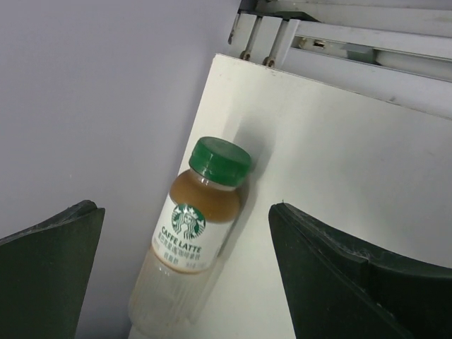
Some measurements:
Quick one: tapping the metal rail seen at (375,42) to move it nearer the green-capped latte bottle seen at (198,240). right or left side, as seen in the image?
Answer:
right
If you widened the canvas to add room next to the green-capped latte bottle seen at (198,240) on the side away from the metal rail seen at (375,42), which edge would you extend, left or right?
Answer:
left
